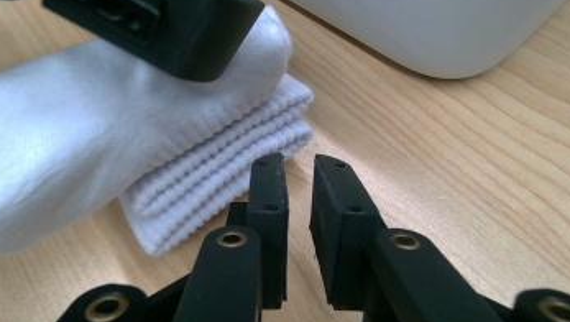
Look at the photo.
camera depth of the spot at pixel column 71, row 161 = 91 mm
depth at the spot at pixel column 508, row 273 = 122 mm
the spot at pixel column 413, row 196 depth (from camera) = 137 mm
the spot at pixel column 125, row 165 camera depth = 103 mm
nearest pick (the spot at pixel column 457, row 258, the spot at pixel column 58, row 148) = the spot at pixel column 58, row 148
